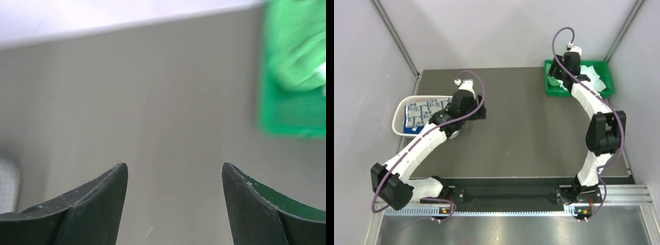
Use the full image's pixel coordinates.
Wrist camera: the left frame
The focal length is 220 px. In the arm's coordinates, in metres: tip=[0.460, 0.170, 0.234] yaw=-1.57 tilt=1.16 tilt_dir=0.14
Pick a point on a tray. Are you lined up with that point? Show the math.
Tray: pixel (304, 108)
Going straight down, the gripper lands at: (214, 185)
Offset right in the picture ≈ 0.139 m
Offset up in the picture ≈ 0.110 m
Picture right, in the arm's axes = (cos(yaw), sin(yaw)) = (cos(-1.57), sin(-1.57)) = (0.001, -1.000)
Picture up, in the arm's axes = (-sin(yaw), cos(yaw)) = (1.000, 0.001)
Move = offset right * picture right + offset up * picture up = 0.139 * (0.001, -1.000) + 0.110 * (1.000, 0.001) = (0.110, -0.139) m
New position = tip + move = (0.460, 0.170) + (0.110, -0.139) = (0.570, 0.031) m
Distance to move = sqrt(0.110^2 + (-0.139)^2) = 0.177 m
Lined up (within 0.02 m)? 0.177 >= 0.02, so no
